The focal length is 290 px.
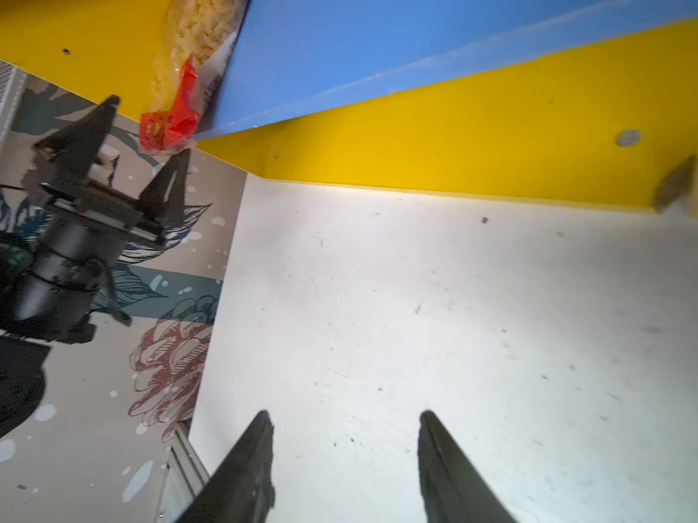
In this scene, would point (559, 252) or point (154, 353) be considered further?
point (154, 353)

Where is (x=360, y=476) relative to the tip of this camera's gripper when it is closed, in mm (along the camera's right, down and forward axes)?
(12, 124, 161)

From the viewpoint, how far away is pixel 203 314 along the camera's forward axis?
1.972 ft

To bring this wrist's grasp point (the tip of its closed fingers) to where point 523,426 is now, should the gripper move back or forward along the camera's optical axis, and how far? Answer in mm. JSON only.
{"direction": "forward", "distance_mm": 87}

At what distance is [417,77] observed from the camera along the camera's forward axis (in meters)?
0.113

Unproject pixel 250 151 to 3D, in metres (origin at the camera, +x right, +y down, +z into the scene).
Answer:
(-0.163, -0.170, 0.478)

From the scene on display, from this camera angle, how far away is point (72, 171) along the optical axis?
223 millimetres

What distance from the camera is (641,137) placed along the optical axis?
0.159 m

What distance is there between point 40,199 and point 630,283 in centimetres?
39.2

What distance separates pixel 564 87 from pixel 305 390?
0.337 metres

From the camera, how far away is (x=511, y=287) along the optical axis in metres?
0.202

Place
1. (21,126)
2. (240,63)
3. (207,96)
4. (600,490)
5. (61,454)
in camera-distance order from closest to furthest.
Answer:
(600,490) → (240,63) → (207,96) → (21,126) → (61,454)

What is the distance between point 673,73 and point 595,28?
14.2cm

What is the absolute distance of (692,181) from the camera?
0.478 ft

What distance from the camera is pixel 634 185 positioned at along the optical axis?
6.21 inches

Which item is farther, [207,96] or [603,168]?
[207,96]

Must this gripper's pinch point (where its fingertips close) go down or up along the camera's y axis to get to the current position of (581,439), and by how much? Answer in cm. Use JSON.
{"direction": "down", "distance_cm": 4.2}

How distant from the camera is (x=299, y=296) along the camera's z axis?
374 mm

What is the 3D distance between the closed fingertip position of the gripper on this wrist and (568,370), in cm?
15.0

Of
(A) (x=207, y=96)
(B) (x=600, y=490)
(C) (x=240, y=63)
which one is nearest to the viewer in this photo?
(B) (x=600, y=490)

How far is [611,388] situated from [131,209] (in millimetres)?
365

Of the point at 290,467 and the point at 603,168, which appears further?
the point at 290,467

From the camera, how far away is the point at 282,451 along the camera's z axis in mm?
337

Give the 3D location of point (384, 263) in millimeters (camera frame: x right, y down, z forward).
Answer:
(34, 1, 285)

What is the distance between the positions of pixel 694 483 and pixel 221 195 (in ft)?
2.221

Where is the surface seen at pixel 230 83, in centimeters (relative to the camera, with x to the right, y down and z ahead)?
(-11.5, -16.1, 28.1)

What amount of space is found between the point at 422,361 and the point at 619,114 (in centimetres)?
19.4
